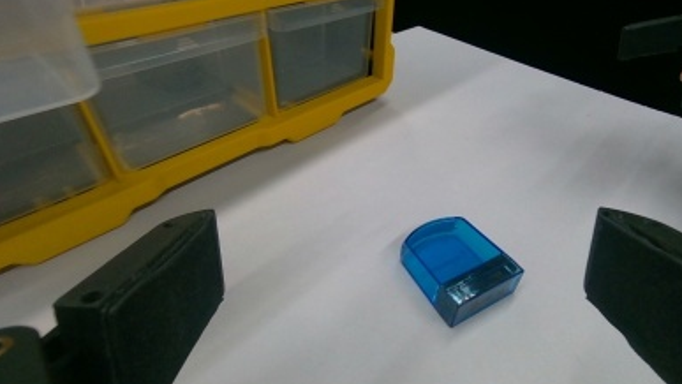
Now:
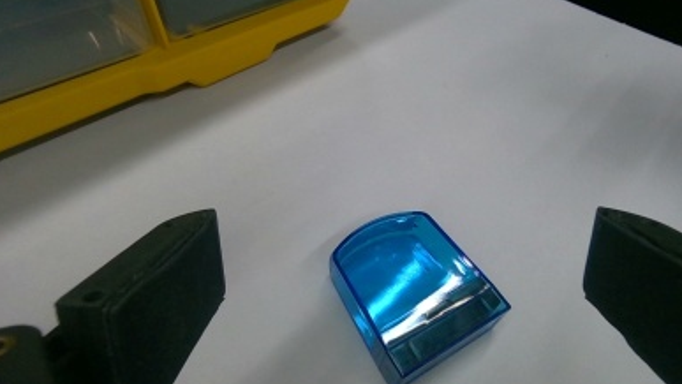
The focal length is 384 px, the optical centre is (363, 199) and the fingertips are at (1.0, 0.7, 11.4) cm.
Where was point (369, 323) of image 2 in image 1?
[434, 280]
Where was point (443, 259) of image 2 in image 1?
[477, 245]
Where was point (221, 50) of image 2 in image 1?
[309, 117]
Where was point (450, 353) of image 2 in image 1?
[486, 302]
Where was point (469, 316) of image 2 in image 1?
[497, 275]
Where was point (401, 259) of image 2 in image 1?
[451, 245]
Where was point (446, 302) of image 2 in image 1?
[482, 268]
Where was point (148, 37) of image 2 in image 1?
[263, 110]
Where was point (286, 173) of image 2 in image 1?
[360, 198]
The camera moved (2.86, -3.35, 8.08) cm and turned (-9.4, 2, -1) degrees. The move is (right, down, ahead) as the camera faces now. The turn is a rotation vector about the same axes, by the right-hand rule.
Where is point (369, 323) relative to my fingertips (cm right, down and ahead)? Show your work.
In image 1: (434, 280)
Lens distortion: small
Corrected for the turn = (434, 280) rotated by (9.4, -2, 1) degrees = (418, 217)
Disparity in y = 217 - 323 = -106 px
Pixels from centre = 217 - 199 = 18 px
Depth = (focal length * move down - pixels from centre * move ahead) / disparity = (384 * (-3.35) - 18 * 8.08) / (-106) = (-1286.4 - 145.44) / (-106) = -1431.84 / (-106) = 13.5 cm
Right of the camera = (x - centre x) * depth / focal length = (369 - 363) * 13.5 / 384 = 0.2 cm
Down from the camera = (y - centre y) * depth / focal length = (323 - 199) * 13.5 / 384 = 4.4 cm
From the fingertips = (right, down, depth) - fingertips = (0.2, 4.4, 13.5) - (1.0, 0.7, 11.4) = (-0.8, 3.7, 2.1) cm
Between the fingers? no
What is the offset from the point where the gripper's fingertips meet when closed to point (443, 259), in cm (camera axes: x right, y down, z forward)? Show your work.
In image 1: (477, 245)
Lens distortion: small
Corrected for the turn = (477, 245) rotated by (9.4, -2, 1) degrees = (462, 183)
Disparity in y = 183 - 259 = -76 px
Pixels from centre = 183 - 199 = -16 px
Depth = (focal length * move down - pixels from centre * move ahead) / disparity = (384 * (-3.35) - (-16) * 8.08) / (-76) = (-1286.4 - (-129.28)) / (-76) = -1157.12 / (-76) = 15.2 cm
Right of the camera = (x - centre x) * depth / focal length = (443 - 363) * 15.2 / 384 = 3.2 cm
Down from the camera = (y - centre y) * depth / focal length = (259 - 199) * 15.2 / 384 = 2.4 cm
From the fingertips = (right, down, depth) - fingertips = (3.2, 2.4, 15.2) - (1.0, 0.7, 11.4) = (2.2, 1.7, 3.8) cm
Between the fingers? no
